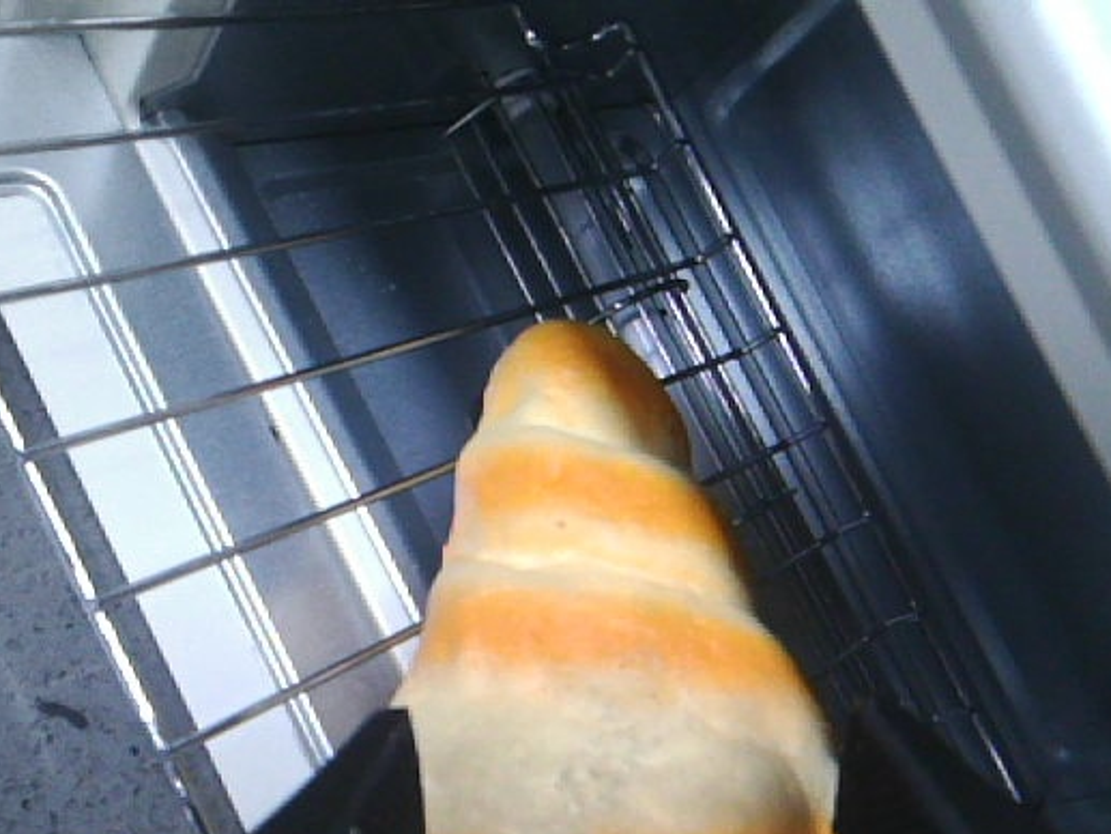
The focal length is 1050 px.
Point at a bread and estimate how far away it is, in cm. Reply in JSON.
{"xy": [628, 772], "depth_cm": 14.1}
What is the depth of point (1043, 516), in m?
0.295
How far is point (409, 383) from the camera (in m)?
0.238
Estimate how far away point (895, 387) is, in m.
0.314
